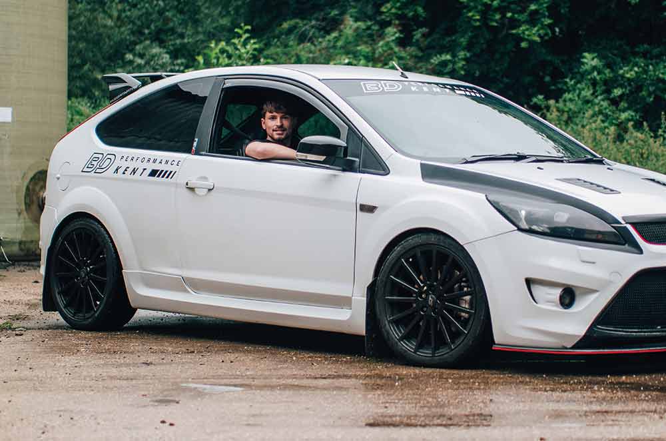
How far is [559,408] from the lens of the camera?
7850mm

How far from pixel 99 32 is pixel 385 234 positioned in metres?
34.0

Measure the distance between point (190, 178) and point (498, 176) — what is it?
2479 millimetres

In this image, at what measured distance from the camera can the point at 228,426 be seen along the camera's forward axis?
7.41 metres

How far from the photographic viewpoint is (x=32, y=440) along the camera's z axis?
7126mm

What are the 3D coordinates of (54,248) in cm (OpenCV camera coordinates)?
(-195, 20, 1220)

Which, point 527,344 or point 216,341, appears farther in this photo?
point 216,341

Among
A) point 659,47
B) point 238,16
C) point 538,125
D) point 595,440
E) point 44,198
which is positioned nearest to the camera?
point 595,440

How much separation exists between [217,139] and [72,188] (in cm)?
144

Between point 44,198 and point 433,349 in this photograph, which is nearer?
point 433,349

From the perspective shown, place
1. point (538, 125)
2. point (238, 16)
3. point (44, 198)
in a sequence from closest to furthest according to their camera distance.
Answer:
1. point (538, 125)
2. point (44, 198)
3. point (238, 16)

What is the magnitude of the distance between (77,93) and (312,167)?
107ft

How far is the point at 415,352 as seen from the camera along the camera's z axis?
941 cm

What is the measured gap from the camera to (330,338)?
1154 cm

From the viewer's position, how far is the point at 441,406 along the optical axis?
791 cm

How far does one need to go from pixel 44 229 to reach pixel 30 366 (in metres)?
2.75

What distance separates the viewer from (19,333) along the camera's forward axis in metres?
11.7

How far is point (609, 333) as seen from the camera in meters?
8.82

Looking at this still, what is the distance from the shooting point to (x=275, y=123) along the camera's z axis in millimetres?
11227

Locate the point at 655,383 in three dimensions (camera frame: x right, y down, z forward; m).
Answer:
(1.63, 0.82, 8.78)

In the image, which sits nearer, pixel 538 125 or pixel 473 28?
pixel 538 125

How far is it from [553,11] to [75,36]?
16.0 metres

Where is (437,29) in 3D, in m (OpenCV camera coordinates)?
(1.86, -3.39, 30.91)
